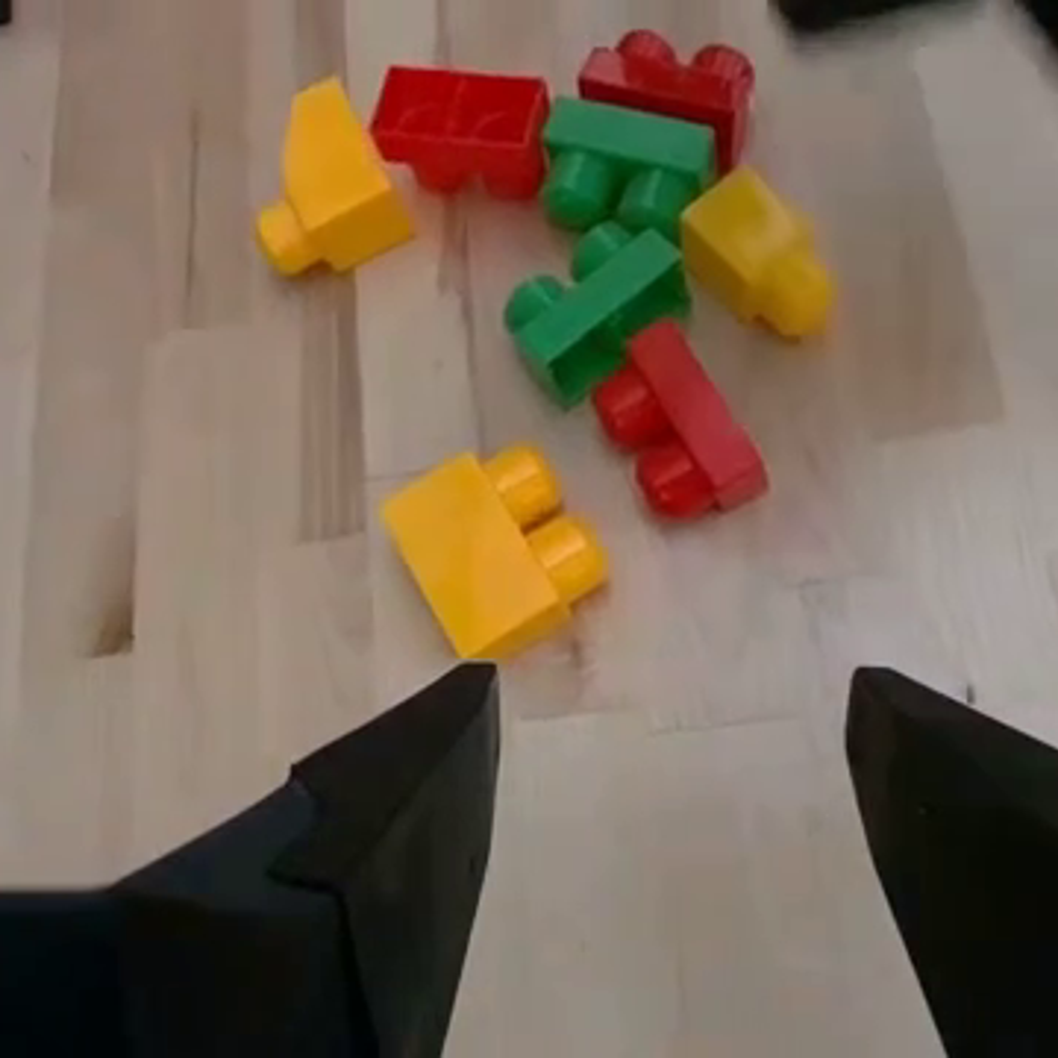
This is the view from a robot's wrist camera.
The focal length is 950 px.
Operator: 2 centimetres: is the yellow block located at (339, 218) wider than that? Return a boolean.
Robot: true
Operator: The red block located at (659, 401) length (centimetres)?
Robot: 6.2
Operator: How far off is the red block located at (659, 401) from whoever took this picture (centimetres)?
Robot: 32.0
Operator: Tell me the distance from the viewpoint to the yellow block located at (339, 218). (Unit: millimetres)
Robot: 361
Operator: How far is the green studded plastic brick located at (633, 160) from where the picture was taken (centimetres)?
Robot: 34.7
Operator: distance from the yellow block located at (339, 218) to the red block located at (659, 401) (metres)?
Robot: 0.147
